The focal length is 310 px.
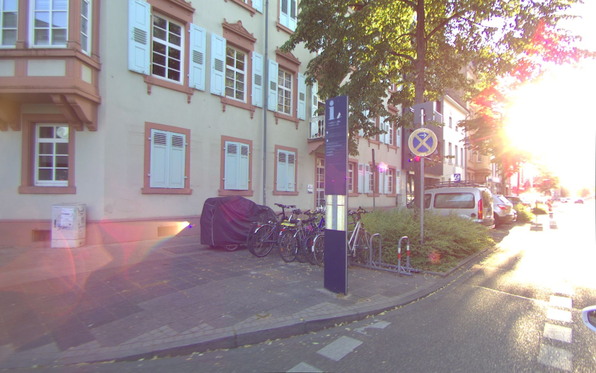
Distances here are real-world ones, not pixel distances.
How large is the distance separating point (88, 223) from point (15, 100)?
3.51 m

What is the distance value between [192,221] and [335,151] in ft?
21.8

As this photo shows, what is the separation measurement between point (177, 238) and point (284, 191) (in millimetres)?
5126

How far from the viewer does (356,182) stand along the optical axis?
1700cm

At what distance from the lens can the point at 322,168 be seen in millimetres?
4653

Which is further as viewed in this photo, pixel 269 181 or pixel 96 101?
pixel 269 181

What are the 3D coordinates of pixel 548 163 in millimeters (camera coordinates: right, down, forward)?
(57191, -5488, 70274)

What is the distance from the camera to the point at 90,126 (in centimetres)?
776

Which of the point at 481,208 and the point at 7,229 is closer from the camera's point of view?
the point at 7,229

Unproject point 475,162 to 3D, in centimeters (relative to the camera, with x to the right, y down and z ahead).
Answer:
(2144, -306, 3740)

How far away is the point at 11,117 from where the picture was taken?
7683 mm

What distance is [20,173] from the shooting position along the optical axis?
25.7 feet

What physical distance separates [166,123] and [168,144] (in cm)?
59

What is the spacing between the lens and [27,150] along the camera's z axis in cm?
790

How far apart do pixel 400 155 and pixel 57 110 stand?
18922 mm

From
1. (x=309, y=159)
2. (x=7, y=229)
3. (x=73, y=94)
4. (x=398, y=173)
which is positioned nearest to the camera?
(x=73, y=94)

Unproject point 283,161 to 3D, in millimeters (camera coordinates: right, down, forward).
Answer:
(-684, -1082, 12657)

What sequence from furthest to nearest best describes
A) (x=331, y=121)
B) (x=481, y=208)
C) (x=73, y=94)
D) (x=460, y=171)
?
(x=460, y=171)
(x=481, y=208)
(x=73, y=94)
(x=331, y=121)

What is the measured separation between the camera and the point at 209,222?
6.98m

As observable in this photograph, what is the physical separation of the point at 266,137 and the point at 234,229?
209 inches

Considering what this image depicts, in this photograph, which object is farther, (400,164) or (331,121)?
(400,164)

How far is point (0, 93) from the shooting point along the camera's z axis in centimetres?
715

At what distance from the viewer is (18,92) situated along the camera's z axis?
706cm
